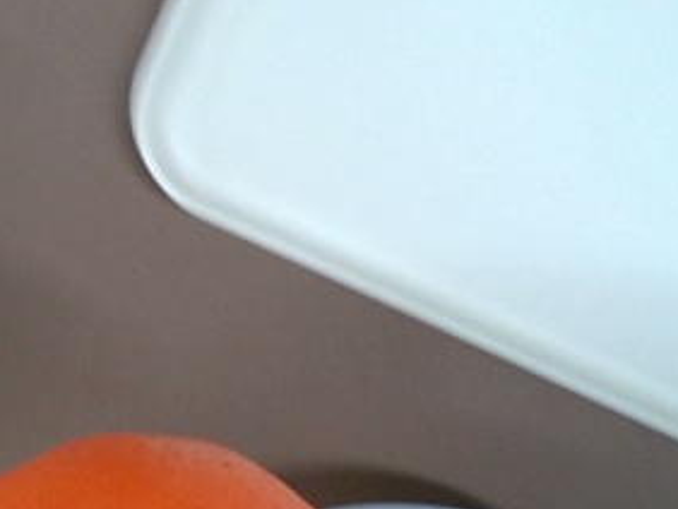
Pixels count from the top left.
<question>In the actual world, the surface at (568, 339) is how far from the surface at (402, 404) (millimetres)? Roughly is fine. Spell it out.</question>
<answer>Fifty-nine millimetres</answer>
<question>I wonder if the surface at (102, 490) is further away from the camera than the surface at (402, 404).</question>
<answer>No</answer>
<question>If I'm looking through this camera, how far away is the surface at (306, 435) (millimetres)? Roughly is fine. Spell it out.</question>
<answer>Three hundred thirty-one millimetres</answer>
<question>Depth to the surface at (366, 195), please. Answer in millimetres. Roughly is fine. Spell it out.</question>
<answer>Three hundred twelve millimetres</answer>
